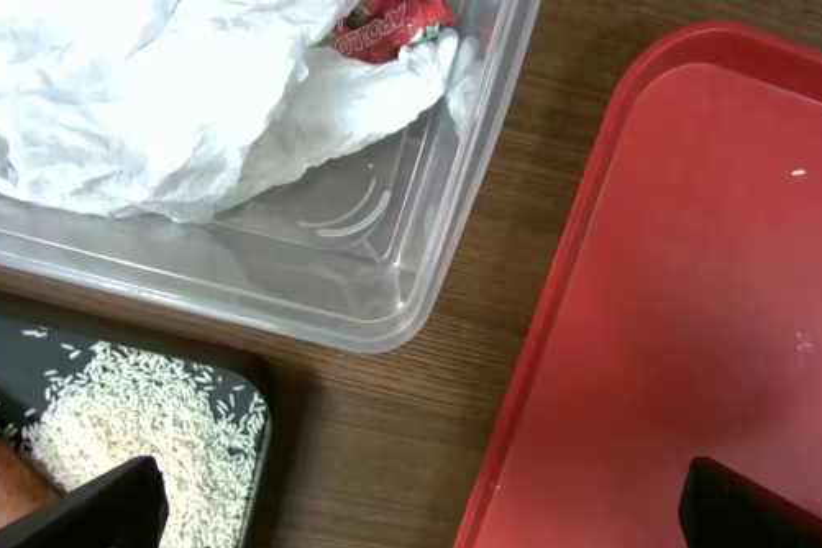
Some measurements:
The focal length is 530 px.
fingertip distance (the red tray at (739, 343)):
23.9cm.
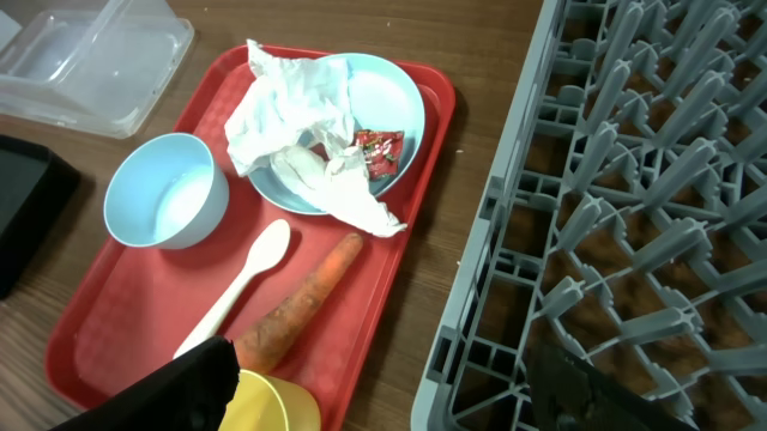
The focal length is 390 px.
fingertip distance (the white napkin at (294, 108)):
33.1cm.
